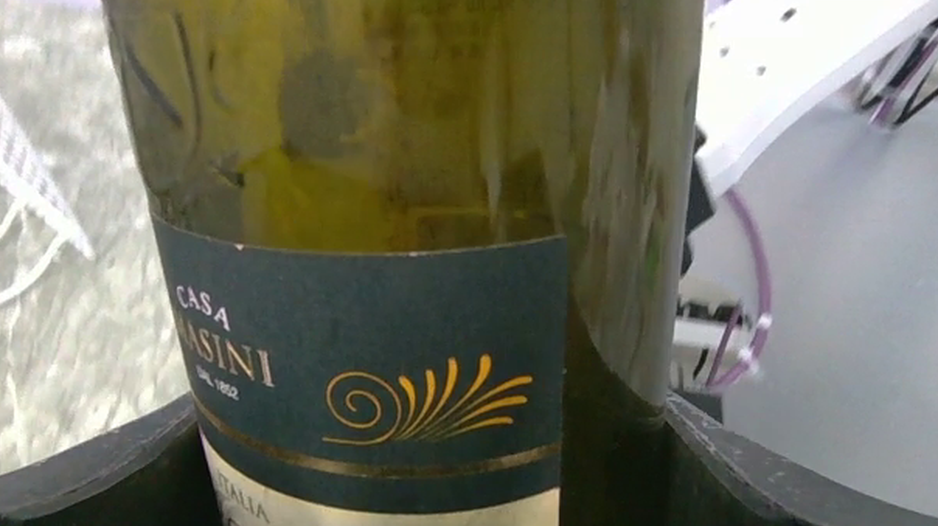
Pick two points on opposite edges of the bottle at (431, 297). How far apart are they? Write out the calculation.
Actual span ≈ 6.1 cm
Opposite edges: (170, 297), (674, 297)
Apparent span = 674 - 170 = 504 px
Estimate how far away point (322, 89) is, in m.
0.06
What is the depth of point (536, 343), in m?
0.07
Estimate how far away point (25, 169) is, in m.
0.39
